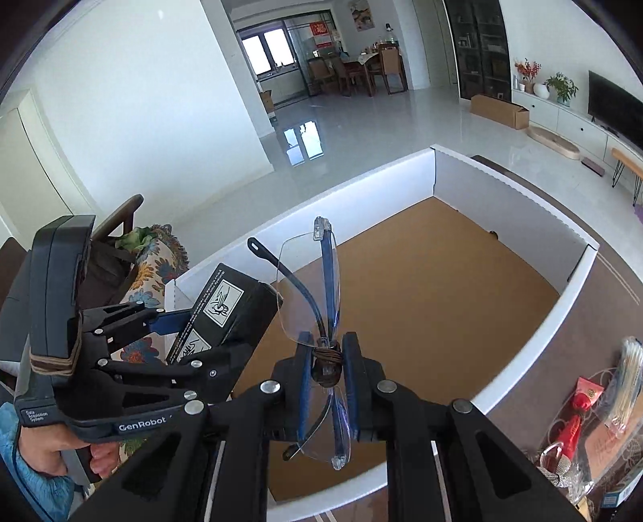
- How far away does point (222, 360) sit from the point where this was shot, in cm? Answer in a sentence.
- The camera sees point (222, 360) at a depth of 14.7 cm.
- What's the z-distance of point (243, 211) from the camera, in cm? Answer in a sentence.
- Relative to the camera, point (243, 211) sits at a depth of 170.9 cm.
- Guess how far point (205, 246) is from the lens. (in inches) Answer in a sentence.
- In this image, the depth of point (205, 246) is roughly 61.1 in.
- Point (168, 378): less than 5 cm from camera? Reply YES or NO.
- NO
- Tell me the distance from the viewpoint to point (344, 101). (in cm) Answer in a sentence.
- Relative to the camera, point (344, 101) sits at a depth of 324.2 cm.
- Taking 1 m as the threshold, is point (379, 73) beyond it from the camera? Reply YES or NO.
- YES
